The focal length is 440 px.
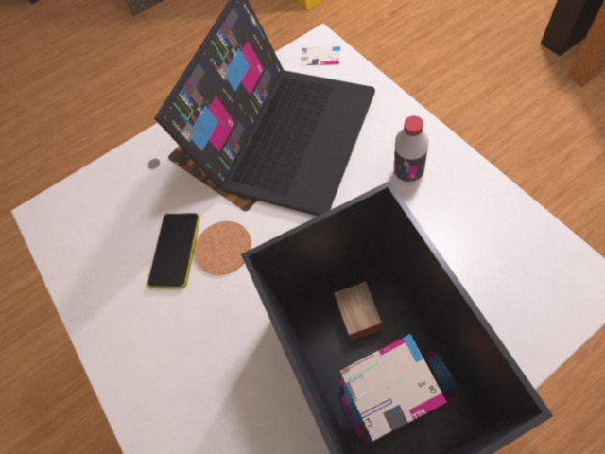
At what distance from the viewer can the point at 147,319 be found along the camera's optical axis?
29.13 inches

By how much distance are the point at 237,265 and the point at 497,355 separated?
44.8cm

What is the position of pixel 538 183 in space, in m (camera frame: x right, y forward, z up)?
(0.881, 1.575, 0.161)

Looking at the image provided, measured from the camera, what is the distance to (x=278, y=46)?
210.7 centimetres

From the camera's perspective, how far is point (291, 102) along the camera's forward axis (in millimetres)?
885

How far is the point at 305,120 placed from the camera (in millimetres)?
859

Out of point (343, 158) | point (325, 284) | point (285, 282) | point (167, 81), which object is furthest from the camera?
point (167, 81)

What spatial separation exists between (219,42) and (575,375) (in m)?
1.34

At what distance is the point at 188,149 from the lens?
732 mm

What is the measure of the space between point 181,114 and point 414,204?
0.41 m

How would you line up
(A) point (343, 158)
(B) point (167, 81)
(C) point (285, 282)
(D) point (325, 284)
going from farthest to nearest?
1. (B) point (167, 81)
2. (A) point (343, 158)
3. (D) point (325, 284)
4. (C) point (285, 282)

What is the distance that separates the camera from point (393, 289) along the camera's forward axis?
2.267 feet

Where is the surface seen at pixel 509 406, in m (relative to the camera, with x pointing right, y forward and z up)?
(0.232, 0.476, -0.202)

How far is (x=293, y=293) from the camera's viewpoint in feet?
2.20

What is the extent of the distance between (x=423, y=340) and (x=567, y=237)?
296mm

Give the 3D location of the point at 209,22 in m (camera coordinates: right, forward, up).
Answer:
(-0.466, 2.259, 1.033)

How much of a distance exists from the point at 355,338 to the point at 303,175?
0.31 metres

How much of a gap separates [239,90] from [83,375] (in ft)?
3.94

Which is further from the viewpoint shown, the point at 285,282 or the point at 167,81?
the point at 167,81

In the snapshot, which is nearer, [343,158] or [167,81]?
[343,158]

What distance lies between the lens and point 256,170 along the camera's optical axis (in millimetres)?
823

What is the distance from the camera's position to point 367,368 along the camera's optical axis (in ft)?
1.53

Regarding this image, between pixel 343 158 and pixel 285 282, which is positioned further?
pixel 343 158
